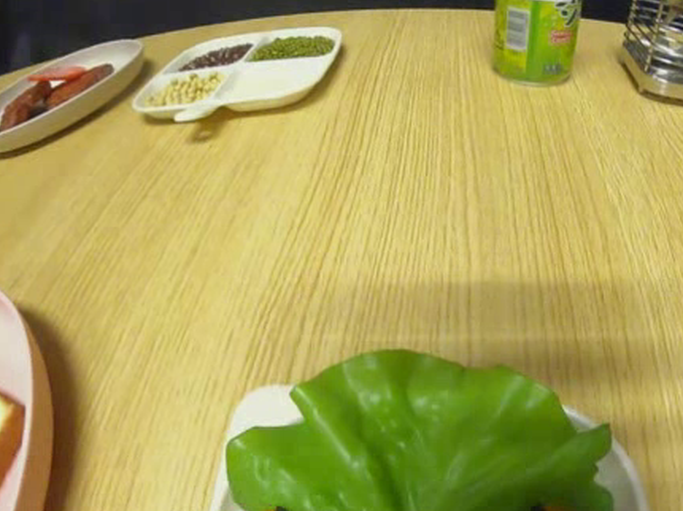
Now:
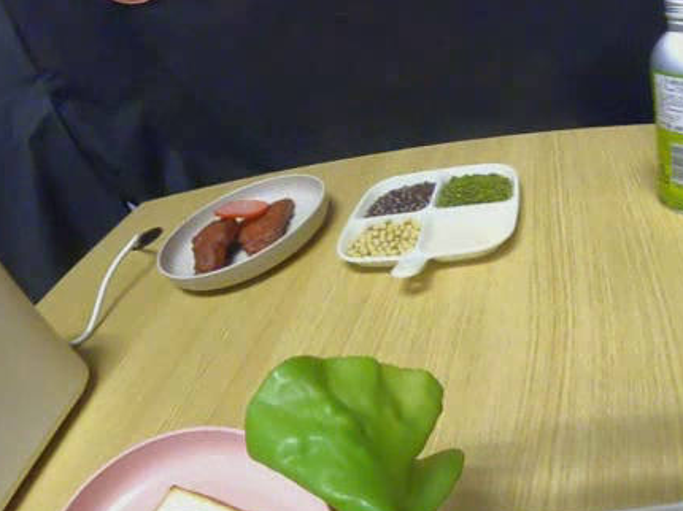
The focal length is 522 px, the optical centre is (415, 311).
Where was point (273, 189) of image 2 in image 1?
[97, 56]
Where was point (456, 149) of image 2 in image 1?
[294, 20]
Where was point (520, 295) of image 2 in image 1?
[310, 143]
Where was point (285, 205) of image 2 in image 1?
[102, 69]
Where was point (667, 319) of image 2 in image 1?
[472, 177]
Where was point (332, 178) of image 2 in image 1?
[157, 43]
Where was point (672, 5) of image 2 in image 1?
out of view
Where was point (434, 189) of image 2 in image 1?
[251, 48]
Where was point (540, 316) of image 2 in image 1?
[325, 166]
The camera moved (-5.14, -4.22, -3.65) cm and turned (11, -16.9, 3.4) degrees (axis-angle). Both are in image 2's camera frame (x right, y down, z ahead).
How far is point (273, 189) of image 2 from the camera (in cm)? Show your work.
Same point in image 1: (97, 56)
Lens distortion: too large to triangulate
Depth by eye ≈ 61.0 cm
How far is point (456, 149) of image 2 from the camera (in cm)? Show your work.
Same point in image 1: (294, 20)
Lens distortion: too large to triangulate
Depth by eye ≈ 59.8 cm
